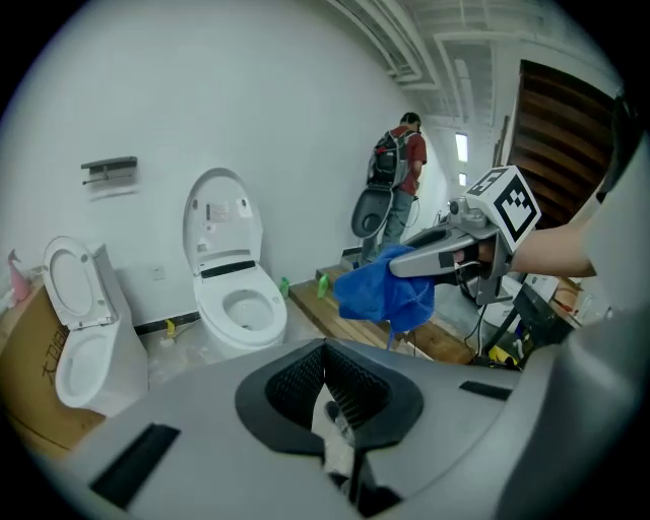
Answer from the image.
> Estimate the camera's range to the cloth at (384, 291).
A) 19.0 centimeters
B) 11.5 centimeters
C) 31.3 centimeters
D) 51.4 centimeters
A) 19.0 centimeters
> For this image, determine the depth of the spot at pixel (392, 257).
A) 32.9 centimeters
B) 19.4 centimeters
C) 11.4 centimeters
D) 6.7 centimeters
B) 19.4 centimeters
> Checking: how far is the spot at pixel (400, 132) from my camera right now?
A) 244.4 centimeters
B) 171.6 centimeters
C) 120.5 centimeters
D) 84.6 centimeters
D) 84.6 centimeters
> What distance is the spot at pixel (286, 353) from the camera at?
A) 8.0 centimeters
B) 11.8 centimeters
A) 8.0 centimeters
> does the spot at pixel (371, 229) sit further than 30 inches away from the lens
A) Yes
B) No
A) Yes
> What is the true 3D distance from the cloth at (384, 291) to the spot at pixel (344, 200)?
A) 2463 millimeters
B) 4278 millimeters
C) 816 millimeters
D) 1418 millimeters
D) 1418 millimeters
